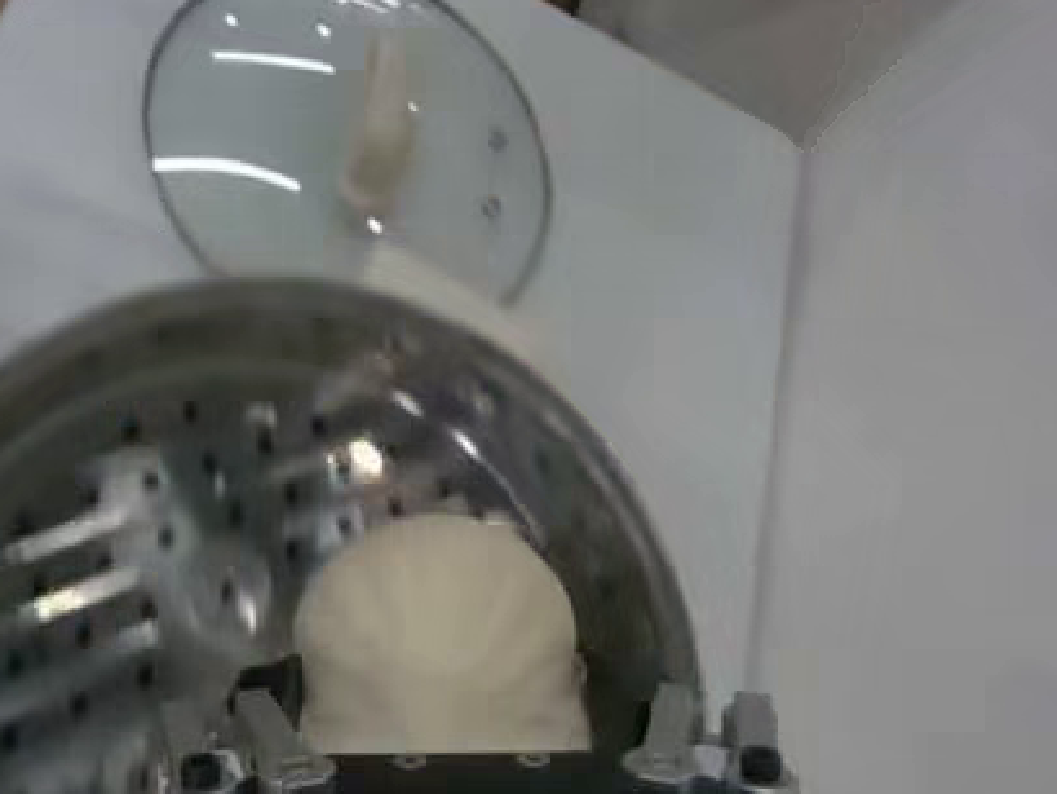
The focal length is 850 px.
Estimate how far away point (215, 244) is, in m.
0.53
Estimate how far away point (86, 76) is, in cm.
53.1
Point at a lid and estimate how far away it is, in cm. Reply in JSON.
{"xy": [339, 125], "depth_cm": 58.4}
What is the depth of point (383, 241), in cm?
57.5
